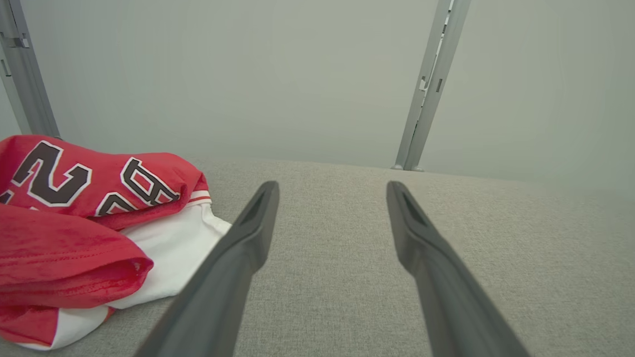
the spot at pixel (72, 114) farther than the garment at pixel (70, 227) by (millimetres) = 516
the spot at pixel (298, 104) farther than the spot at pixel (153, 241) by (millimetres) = 468
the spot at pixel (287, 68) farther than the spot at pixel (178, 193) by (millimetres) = 409
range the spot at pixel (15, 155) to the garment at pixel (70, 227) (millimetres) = 110
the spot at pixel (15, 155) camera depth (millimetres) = 226
